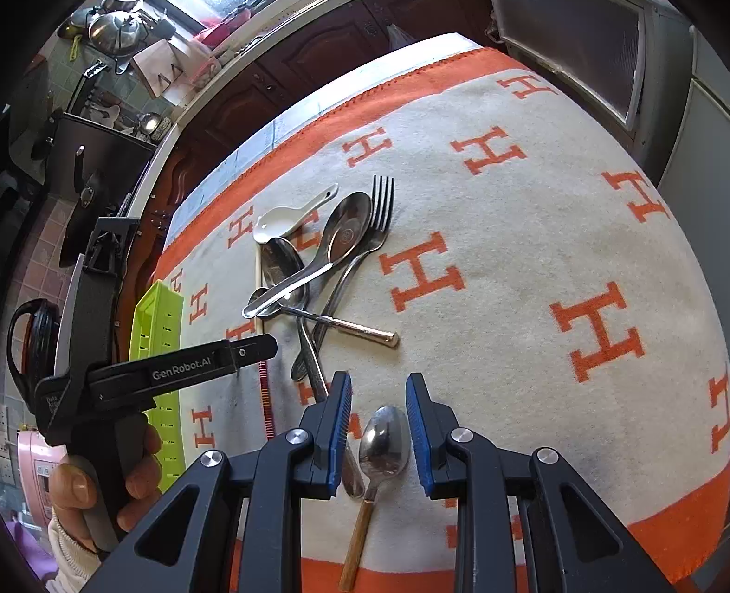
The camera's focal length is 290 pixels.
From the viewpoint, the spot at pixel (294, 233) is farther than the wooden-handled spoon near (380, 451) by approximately 11.4 centimetres.
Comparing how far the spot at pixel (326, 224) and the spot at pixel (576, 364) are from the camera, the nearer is the spot at pixel (576, 364).
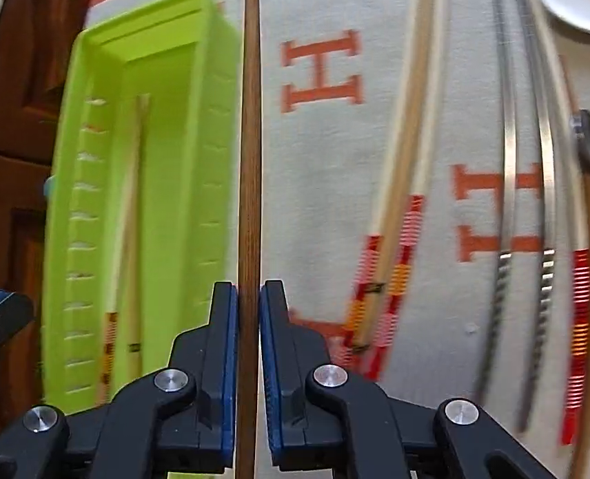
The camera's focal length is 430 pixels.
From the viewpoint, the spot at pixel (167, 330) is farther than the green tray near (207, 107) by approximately 4.4 centimetres.
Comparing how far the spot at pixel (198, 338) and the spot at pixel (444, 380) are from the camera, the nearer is the spot at pixel (198, 338).
